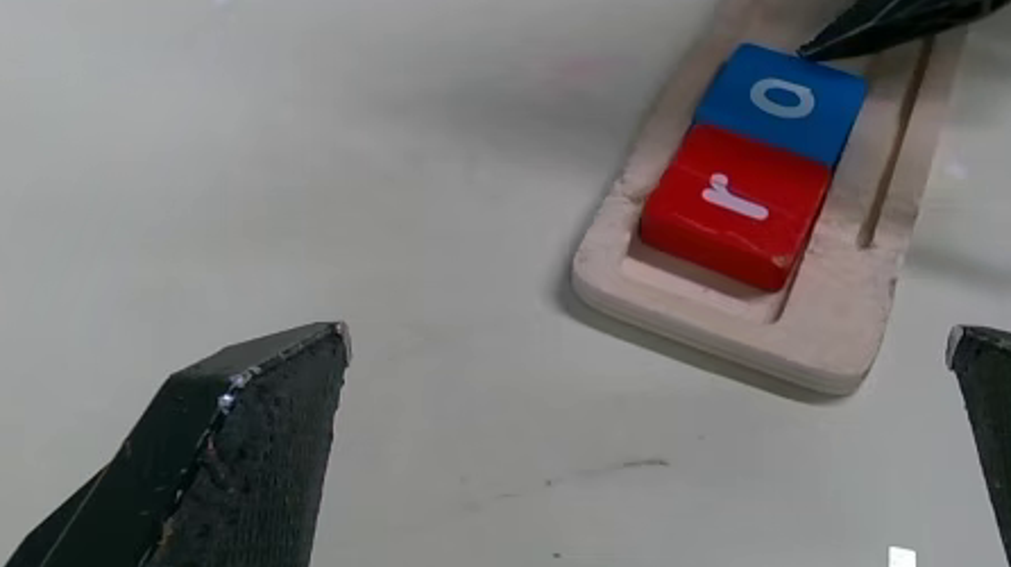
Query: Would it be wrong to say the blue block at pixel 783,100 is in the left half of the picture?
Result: yes
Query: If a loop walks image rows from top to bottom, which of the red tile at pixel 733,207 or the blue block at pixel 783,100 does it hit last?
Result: the red tile
